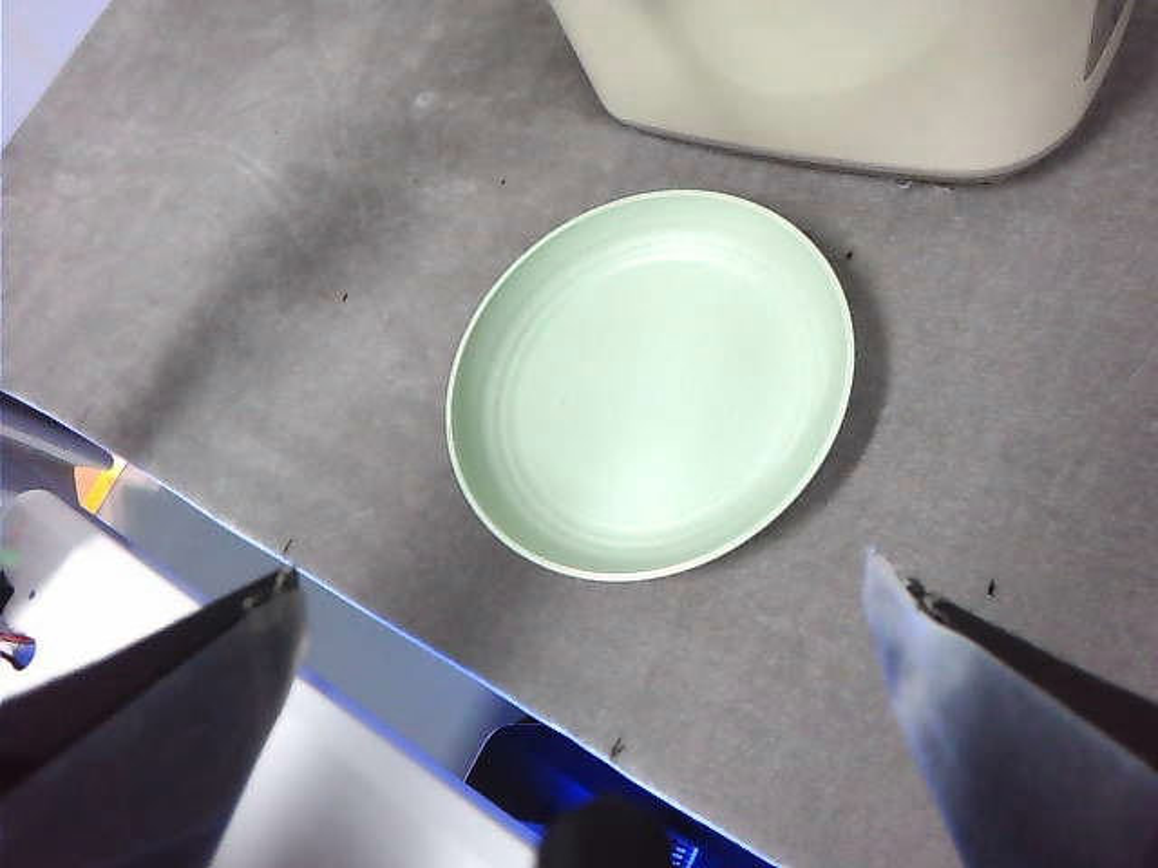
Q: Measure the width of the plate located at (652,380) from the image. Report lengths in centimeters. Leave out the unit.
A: 19.5
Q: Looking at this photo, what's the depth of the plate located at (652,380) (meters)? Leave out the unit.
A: 0.393
